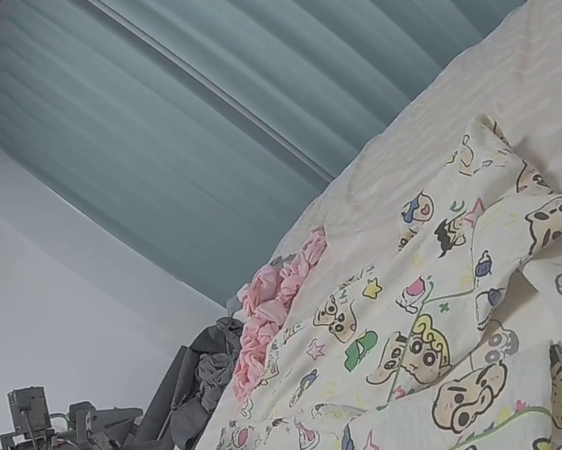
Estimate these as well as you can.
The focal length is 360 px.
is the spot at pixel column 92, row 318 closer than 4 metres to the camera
yes
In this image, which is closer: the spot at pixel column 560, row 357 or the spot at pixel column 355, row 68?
spot at pixel column 560, row 357
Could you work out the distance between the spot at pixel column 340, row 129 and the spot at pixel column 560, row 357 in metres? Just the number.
1.63
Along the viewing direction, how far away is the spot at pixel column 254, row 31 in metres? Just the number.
1.59
